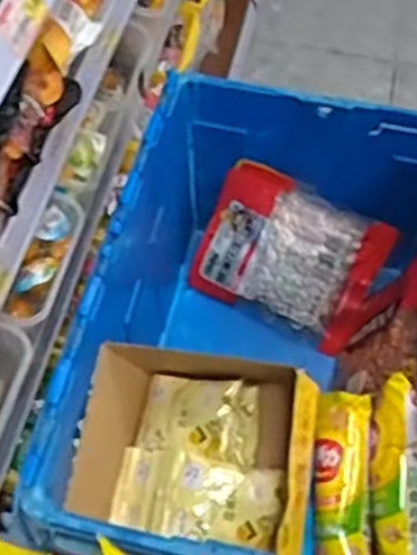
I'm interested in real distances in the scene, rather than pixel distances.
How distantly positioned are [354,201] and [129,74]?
0.355m

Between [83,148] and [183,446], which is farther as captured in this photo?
[83,148]

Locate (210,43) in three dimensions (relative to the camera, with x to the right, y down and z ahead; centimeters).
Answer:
(0.5, -53.6, 184.9)

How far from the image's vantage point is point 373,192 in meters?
1.124

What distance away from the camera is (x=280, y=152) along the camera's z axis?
112.2 centimetres

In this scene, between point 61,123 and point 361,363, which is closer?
point 61,123

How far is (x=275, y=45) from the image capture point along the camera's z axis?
2226 mm

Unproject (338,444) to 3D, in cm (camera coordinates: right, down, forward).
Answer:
(13.4, 17.1, 87.2)

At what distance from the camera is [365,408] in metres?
0.876

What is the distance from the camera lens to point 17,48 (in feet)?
2.093

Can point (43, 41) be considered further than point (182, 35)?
No

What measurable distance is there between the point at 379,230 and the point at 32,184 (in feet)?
1.745

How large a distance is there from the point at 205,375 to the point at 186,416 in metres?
0.048

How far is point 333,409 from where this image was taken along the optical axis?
2.911 ft

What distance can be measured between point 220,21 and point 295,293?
3.270 feet

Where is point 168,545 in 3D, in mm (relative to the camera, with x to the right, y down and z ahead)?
(-36, 231, 732)

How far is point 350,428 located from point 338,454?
2.9 centimetres

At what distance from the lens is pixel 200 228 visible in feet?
4.078

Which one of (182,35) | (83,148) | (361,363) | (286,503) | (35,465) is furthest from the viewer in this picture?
(182,35)

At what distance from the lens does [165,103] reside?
101.6 cm

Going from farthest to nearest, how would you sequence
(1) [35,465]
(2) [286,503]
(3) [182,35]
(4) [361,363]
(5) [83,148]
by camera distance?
(3) [182,35], (4) [361,363], (5) [83,148], (2) [286,503], (1) [35,465]

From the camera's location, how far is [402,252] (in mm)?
1203

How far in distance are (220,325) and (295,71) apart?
3.937 ft
